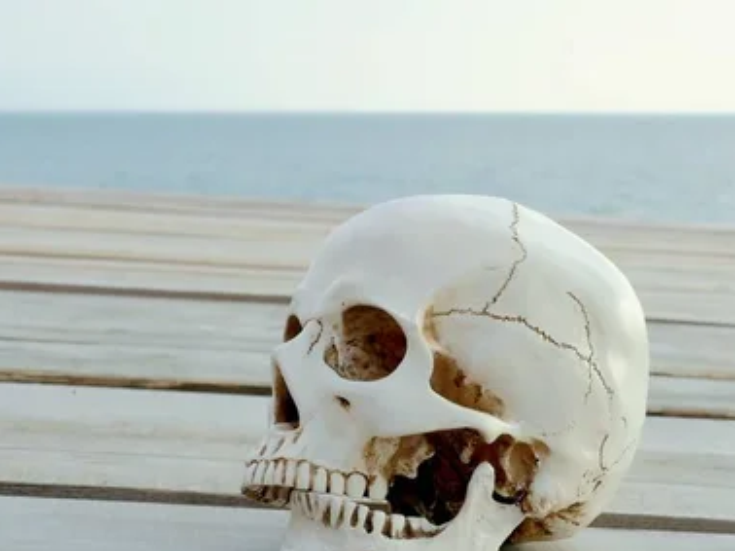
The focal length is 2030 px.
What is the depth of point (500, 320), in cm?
99.1
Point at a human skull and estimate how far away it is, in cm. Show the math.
Pixel: (448, 390)
Endpoints: (280, 550), (595, 250)
Size in pixels = √((595 − 280)² + (550 − 250)²) = 435 px
Real size ≈ 21.6 cm
Distance = focal length × real size ÷ size in pixels = 2030 × 21.6 ÷ 435 = 100.8 cm
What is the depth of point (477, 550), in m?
1.00
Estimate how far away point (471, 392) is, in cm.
100.7
